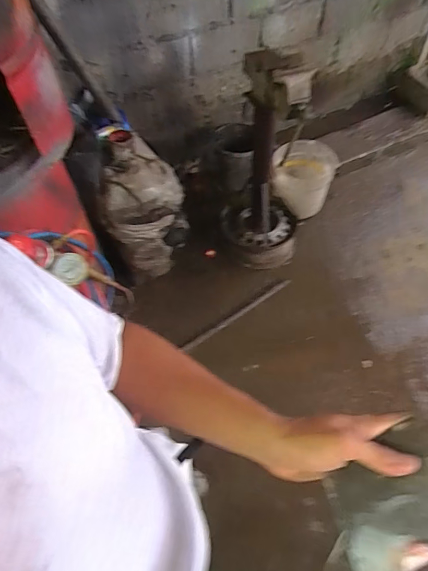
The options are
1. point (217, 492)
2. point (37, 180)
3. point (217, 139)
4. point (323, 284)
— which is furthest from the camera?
point (217, 139)

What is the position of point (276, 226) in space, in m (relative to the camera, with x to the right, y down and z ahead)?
(0.313, -0.298, 1.936)

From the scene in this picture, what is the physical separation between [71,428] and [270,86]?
4.233 ft

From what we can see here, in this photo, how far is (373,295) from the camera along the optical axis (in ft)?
6.112

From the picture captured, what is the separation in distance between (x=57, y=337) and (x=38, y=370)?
0.036m

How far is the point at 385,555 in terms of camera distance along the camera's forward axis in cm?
32.0

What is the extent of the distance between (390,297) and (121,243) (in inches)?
50.47

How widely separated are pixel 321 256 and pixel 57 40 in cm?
147.2

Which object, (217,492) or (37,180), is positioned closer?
(37,180)

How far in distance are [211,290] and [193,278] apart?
110 millimetres

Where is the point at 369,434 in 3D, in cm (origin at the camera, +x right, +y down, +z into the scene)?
(14.7, 14.1, 36.4)

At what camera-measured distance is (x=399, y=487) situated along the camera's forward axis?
0.350 metres

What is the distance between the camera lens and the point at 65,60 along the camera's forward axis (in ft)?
5.170

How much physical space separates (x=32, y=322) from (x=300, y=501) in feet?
4.577

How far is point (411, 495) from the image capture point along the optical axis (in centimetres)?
34.2

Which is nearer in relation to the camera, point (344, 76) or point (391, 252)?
point (391, 252)

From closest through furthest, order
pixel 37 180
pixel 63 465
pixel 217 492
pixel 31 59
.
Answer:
pixel 63 465 → pixel 31 59 → pixel 37 180 → pixel 217 492

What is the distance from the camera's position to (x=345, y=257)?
1961 mm

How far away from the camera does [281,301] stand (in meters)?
1.927

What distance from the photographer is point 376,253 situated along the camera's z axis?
79.28 inches

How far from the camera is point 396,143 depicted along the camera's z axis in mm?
2484

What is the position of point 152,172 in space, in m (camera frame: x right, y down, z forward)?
(-0.250, -0.456, 1.555)

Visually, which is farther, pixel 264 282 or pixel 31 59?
pixel 264 282
